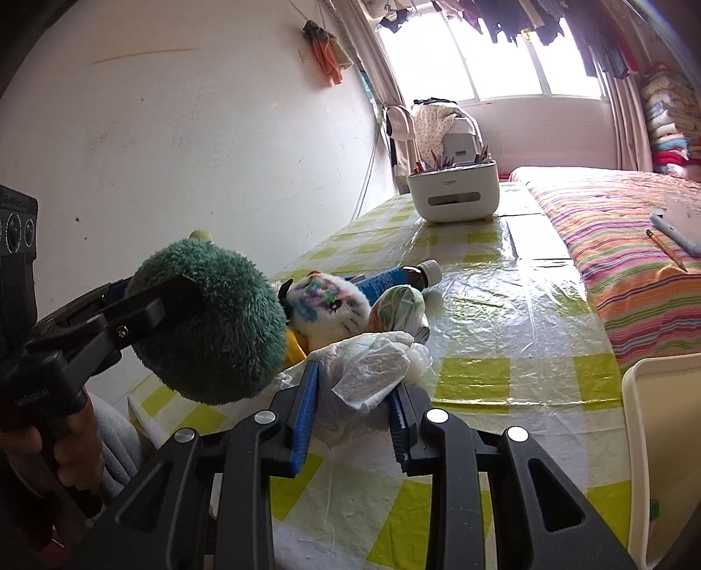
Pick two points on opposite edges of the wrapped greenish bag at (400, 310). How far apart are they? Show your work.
True size ~ 4.4 cm
Edge pixels: (374, 305), (426, 316)
Size in the image = sqrt((426 - 374)**2 + (316 - 305)**2) = 53 px
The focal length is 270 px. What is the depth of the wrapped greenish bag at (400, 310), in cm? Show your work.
Depth = focal length * true size / size in the image = 270 * 4.4 / 53 = 22.4 cm
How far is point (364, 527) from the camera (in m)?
0.108
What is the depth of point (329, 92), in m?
1.072
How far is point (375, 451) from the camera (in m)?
0.156
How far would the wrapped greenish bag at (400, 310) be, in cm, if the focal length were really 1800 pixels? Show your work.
Depth = focal length * true size / size in the image = 1800 * 4.4 / 53 = 149.4 cm
